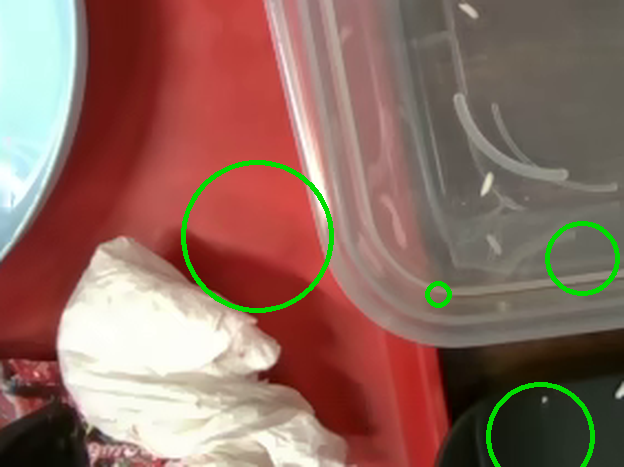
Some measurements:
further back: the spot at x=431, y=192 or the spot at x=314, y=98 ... the spot at x=431, y=192
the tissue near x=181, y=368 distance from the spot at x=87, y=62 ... 9.6 cm
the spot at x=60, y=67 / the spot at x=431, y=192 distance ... 11.5 cm
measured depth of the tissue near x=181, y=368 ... 19.1 cm
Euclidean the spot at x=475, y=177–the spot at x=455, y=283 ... 3.0 cm
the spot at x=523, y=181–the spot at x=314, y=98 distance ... 10.2 cm
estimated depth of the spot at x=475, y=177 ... 19.7 cm
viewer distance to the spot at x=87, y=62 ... 22.2 cm
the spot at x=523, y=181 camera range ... 19.5 cm
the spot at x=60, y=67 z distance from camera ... 22.1 cm
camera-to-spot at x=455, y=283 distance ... 19.9 cm
